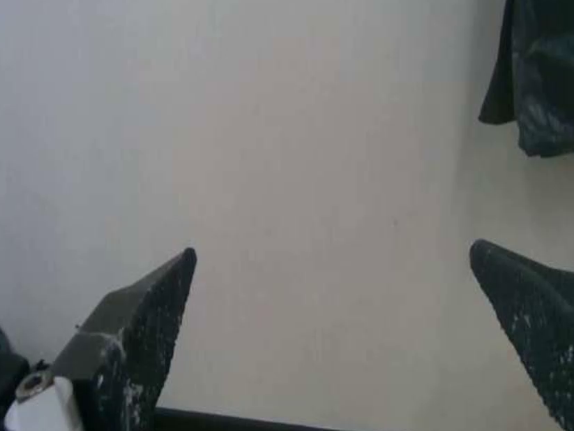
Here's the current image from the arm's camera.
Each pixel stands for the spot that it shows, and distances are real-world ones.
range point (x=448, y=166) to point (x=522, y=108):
11 cm
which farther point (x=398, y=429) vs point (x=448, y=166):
point (x=398, y=429)
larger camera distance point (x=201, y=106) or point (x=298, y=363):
point (x=298, y=363)
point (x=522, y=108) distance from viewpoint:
31 cm
